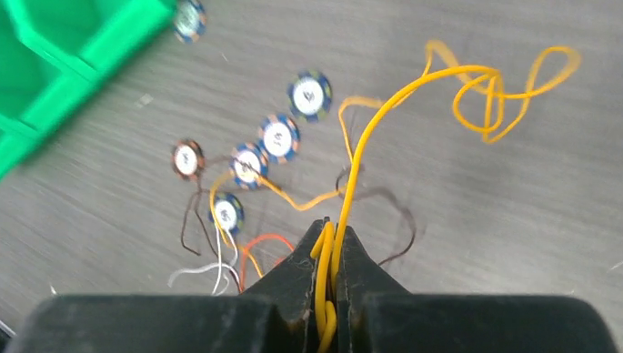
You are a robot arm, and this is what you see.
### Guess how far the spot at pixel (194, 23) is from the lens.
38.0 centimeters

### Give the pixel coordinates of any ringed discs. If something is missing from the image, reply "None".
(279, 137)

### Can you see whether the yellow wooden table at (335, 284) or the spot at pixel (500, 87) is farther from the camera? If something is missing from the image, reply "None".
None

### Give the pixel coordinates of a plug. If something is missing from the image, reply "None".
None

